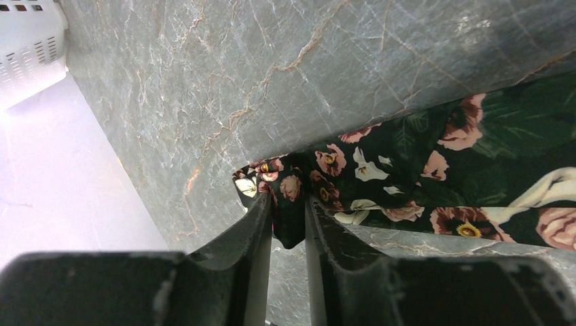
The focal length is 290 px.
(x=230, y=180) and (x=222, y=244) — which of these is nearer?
(x=222, y=244)

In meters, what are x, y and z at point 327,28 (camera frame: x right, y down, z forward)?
(0.012, -0.049, 0.105)

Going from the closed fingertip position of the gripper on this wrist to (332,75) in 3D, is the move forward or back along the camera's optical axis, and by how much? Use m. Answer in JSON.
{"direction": "back", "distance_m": 0.037}

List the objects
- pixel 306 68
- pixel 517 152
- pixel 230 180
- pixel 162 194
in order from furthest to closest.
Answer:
1. pixel 162 194
2. pixel 230 180
3. pixel 306 68
4. pixel 517 152

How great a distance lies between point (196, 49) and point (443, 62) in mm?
136

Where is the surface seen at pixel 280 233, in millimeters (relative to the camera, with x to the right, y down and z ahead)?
(-5, 31, 133)

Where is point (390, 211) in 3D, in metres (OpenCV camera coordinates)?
(0.037, 0.018, 0.109)

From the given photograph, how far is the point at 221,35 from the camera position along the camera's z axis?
0.149 metres

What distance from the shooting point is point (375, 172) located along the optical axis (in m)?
0.106

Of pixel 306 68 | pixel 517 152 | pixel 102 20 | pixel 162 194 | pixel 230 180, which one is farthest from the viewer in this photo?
pixel 162 194

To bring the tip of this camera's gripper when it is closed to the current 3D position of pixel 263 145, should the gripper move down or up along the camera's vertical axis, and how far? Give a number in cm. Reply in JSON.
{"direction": "up", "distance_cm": 2.9}

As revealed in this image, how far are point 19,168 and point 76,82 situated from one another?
0.544 ft

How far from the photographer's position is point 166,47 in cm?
19.5

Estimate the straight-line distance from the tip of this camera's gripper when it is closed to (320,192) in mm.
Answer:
22

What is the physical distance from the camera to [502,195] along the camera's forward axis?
0.255 feet

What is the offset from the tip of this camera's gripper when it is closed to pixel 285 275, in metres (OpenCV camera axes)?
(-0.003, 0.064, 0.068)

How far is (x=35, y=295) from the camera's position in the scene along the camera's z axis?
31 mm

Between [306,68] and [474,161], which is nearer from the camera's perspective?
[474,161]

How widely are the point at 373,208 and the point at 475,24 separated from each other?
0.069 meters

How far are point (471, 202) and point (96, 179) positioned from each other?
0.586 metres

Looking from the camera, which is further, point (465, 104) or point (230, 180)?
point (230, 180)

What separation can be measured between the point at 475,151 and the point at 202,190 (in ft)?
0.741

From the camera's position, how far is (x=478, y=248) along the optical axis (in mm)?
100

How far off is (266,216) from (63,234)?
0.530 m

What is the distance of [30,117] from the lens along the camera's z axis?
0.465 meters

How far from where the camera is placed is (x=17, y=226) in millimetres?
447

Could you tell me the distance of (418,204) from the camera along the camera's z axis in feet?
0.323
